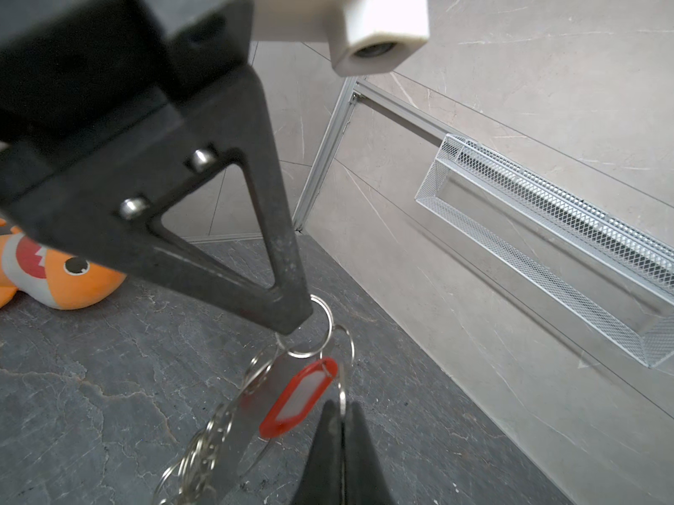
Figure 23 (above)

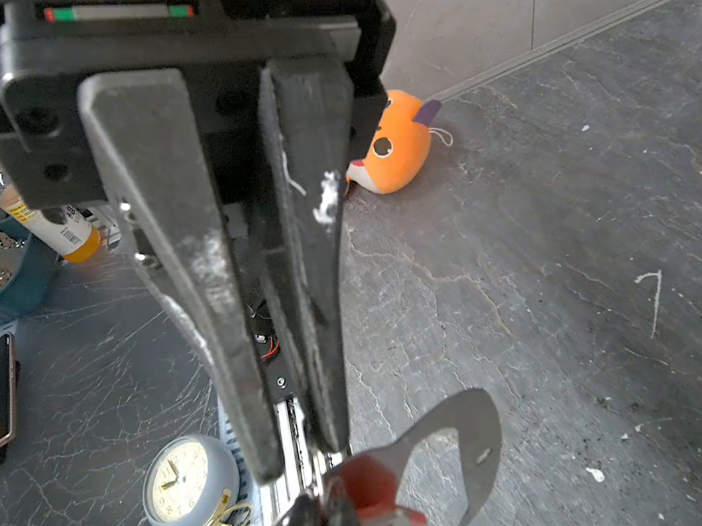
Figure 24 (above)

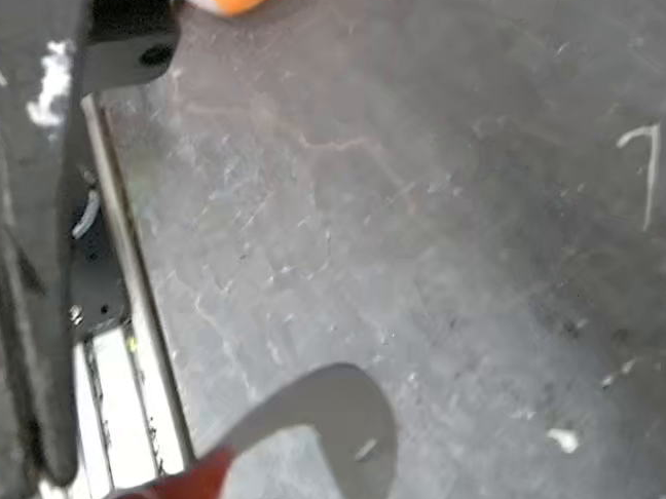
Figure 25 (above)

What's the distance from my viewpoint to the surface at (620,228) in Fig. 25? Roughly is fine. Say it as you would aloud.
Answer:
Four hundred sixty-seven millimetres.
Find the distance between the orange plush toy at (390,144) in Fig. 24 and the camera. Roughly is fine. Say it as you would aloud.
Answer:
Five hundred thirty-one millimetres.
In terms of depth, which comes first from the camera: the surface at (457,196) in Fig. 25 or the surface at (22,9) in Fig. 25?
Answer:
The surface at (22,9) in Fig. 25.
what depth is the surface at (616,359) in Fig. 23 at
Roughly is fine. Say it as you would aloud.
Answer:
Four hundred ninety-three millimetres.
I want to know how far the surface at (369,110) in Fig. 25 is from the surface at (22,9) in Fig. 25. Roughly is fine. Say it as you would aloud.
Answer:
Four hundred forty-five millimetres.
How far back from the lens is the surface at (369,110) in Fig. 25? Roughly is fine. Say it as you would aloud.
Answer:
Five hundred fifteen millimetres.
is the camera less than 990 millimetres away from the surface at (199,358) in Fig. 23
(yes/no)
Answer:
Yes.
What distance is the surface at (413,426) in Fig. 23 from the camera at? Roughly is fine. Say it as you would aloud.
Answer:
Five hundred millimetres.
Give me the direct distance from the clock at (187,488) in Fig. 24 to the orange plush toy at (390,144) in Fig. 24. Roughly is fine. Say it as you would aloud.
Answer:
Four hundred two millimetres.
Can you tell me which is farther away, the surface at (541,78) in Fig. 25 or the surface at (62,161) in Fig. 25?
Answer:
The surface at (541,78) in Fig. 25.
